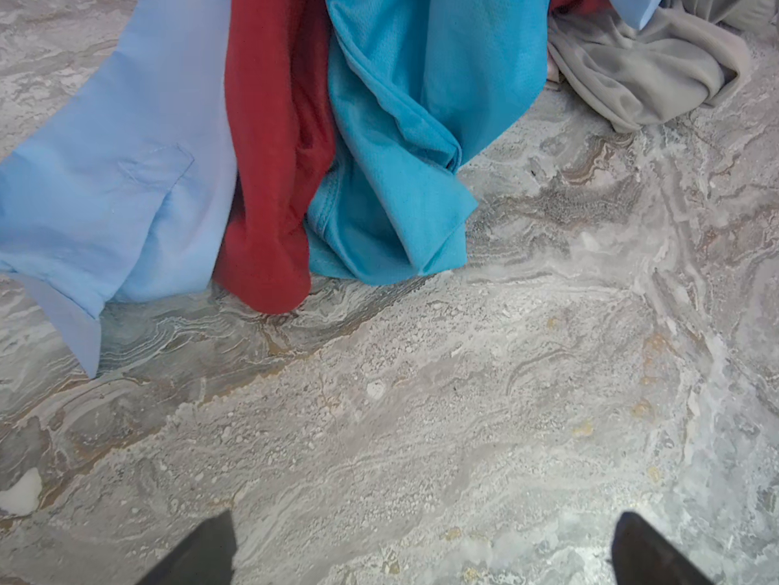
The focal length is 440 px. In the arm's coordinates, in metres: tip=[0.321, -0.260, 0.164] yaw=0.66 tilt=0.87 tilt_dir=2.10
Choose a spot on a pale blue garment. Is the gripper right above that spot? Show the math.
Pale blue garment: at (109, 188)
Going straight down, the gripper lands at: (378, 505)
Error right in the picture: about -0.151 m
Error up in the picture: about 0.149 m
Picture right, in the arm's axes = (cos(yaw), sin(yaw)) = (cos(0.66), sin(0.66)) = (0.790, 0.613)
Picture up, in the arm's axes = (-sin(yaw), cos(yaw)) = (-0.613, 0.790)
Move = error right * picture right + error up * picture up = -0.151 * (0.790, 0.613) + 0.149 * (-0.613, 0.790) = (-0.211, 0.025) m
New position = tip + move = (0.321, -0.260) + (-0.211, 0.025) = (0.110, -0.235) m
Length of the move = sqrt((-0.211)^2 + 0.025^2) = 0.212 m
Lined up (within 0.02 m)? 0.212 >= 0.02, so no
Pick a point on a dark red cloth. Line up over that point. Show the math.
Dark red cloth: at (269, 141)
Going straight down, the gripper lands at: (378, 505)
Error right in the picture: about -0.059 m
Error up in the picture: about 0.147 m
Picture right, in the arm's axes = (cos(yaw), sin(yaw)) = (cos(0.66), sin(0.66)) = (0.790, 0.613)
Picture up, in the arm's axes = (-sin(yaw), cos(yaw)) = (-0.613, 0.790)
Move = error right * picture right + error up * picture up = -0.059 * (0.790, 0.613) + 0.147 * (-0.613, 0.790) = (-0.137, 0.080) m
New position = tip + move = (0.321, -0.260) + (-0.137, 0.080) = (0.184, -0.180) m
Length of the move = sqrt((-0.137)^2 + 0.080^2) = 0.159 m
Lined up already (within 0.02 m)? 0.159 >= 0.02, so no
